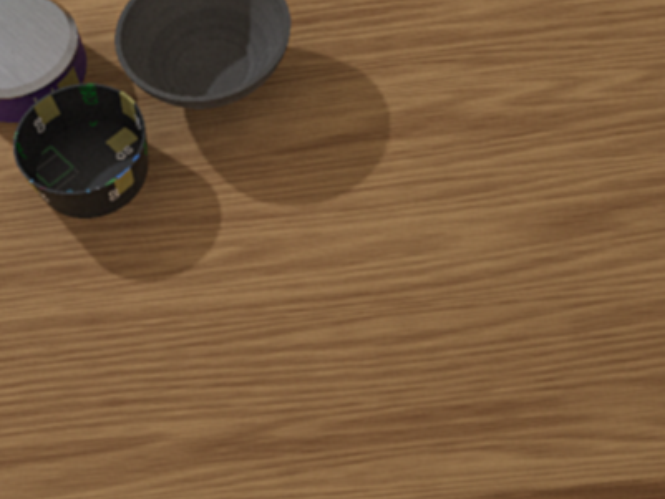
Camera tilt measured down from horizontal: 59°
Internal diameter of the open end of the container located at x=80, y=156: 7.9 cm
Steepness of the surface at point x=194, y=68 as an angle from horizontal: 0°
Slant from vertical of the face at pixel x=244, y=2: 36°
